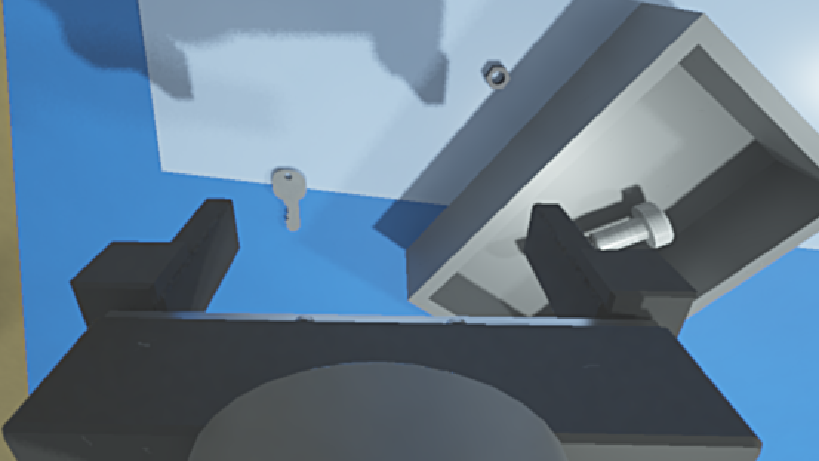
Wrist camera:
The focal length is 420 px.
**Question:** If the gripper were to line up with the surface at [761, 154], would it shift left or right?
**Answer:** Right

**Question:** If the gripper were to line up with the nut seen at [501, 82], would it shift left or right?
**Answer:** Right

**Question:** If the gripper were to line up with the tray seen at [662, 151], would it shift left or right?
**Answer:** Right

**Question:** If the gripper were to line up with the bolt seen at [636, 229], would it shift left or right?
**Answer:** Right

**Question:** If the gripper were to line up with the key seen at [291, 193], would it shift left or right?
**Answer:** Left

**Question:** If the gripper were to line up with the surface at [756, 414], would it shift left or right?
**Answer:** Right

